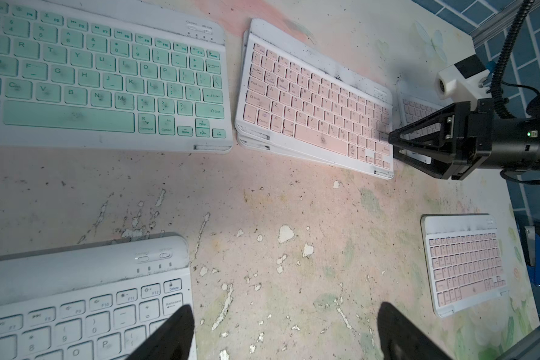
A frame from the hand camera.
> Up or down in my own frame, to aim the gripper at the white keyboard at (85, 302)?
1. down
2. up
1. down
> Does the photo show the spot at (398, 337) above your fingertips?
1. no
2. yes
1. no
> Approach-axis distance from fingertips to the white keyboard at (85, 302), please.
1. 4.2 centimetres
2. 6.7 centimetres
1. 4.2 centimetres
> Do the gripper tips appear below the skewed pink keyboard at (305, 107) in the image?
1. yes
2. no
1. yes
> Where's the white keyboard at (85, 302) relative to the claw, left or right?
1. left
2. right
1. left
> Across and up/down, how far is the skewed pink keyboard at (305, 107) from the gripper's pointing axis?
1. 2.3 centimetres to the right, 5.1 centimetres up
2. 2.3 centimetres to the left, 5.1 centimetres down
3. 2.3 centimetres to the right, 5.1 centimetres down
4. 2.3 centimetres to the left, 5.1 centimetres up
1. 2.3 centimetres to the right, 5.1 centimetres up
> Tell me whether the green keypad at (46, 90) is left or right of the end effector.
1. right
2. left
2. left
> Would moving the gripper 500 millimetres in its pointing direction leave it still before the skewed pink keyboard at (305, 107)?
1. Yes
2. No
2. No
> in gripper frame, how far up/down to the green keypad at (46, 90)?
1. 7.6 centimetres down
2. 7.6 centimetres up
2. 7.6 centimetres up
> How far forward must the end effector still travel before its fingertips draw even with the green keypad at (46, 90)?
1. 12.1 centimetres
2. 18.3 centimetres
1. 12.1 centimetres
